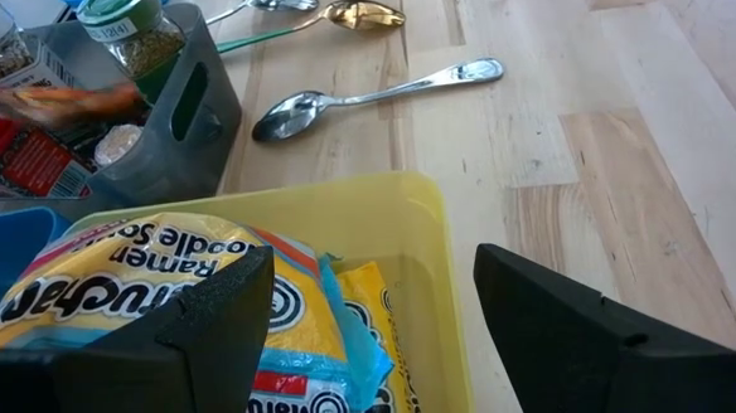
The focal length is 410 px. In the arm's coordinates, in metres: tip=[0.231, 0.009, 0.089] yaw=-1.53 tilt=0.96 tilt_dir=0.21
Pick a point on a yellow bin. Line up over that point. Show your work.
Yellow bin: at (369, 217)
Where the gripper would land: (413, 350)
Error right in the picture ~ -0.012 m
Error up in the picture ~ 0.054 m
Picture right, in the arm's axes = (cos(yaw), sin(yaw)) = (cos(-1.53), sin(-1.53)) = (0.041, -0.999)
Picture up, in the arm's axes = (-sin(yaw), cos(yaw)) = (0.999, 0.041)
Move = error right * picture right + error up * picture up = -0.012 * (0.041, -0.999) + 0.054 * (0.999, 0.041) = (0.053, 0.014) m
Goal = tip + move = (0.231, 0.009) + (0.053, 0.014) = (0.284, 0.023) m
Distance to move = sqrt(0.053**2 + 0.014**2) = 0.055 m
Already lined up (within 0.02 m)? 0.055 >= 0.02, so no
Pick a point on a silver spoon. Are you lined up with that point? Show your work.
Silver spoon: at (291, 116)
Where the gripper would land: (413, 350)
Error right in the picture ~ -0.068 m
Error up in the picture ~ 0.162 m
Picture right, in the arm's axes = (cos(yaw), sin(yaw)) = (cos(-1.53), sin(-1.53)) = (0.041, -0.999)
Picture up, in the arm's axes = (-sin(yaw), cos(yaw)) = (0.999, 0.041)
Move = error right * picture right + error up * picture up = -0.068 * (0.041, -0.999) + 0.162 * (0.999, 0.041) = (0.159, 0.075) m
Goal = tip + move = (0.231, 0.009) + (0.159, 0.075) = (0.390, 0.084) m
Distance to move = sqrt(0.159**2 + 0.075**2) = 0.176 m
Lined up (within 0.02 m)? 0.176 >= 0.02, so no
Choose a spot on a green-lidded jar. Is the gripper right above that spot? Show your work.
Green-lidded jar: at (124, 18)
Where the gripper would land: (413, 350)
Error right in the picture ~ -0.130 m
Error up in the picture ~ 0.156 m
Picture right, in the arm's axes = (cos(yaw), sin(yaw)) = (cos(-1.53), sin(-1.53)) = (0.041, -0.999)
Picture up, in the arm's axes = (-sin(yaw), cos(yaw)) = (0.999, 0.041)
Move = error right * picture right + error up * picture up = -0.130 * (0.041, -0.999) + 0.156 * (0.999, 0.041) = (0.151, 0.136) m
Goal = tip + move = (0.231, 0.009) + (0.151, 0.136) = (0.382, 0.145) m
Distance to move = sqrt(0.151**2 + 0.136**2) = 0.203 m
Lined up (within 0.02 m)? 0.203 >= 0.02, so no
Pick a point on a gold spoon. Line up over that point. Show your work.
Gold spoon: at (356, 14)
Where the gripper would land: (413, 350)
Error right in the picture ~ -0.017 m
Error up in the picture ~ 0.258 m
Picture right, in the arm's axes = (cos(yaw), sin(yaw)) = (cos(-1.53), sin(-1.53)) = (0.041, -0.999)
Picture up, in the arm's axes = (-sin(yaw), cos(yaw)) = (0.999, 0.041)
Move = error right * picture right + error up * picture up = -0.017 * (0.041, -0.999) + 0.258 * (0.999, 0.041) = (0.257, 0.028) m
Goal = tip + move = (0.231, 0.009) + (0.257, 0.028) = (0.488, 0.037) m
Distance to move = sqrt(0.257**2 + 0.028**2) = 0.259 m
Already lined up (within 0.02 m)? 0.259 >= 0.02, so no
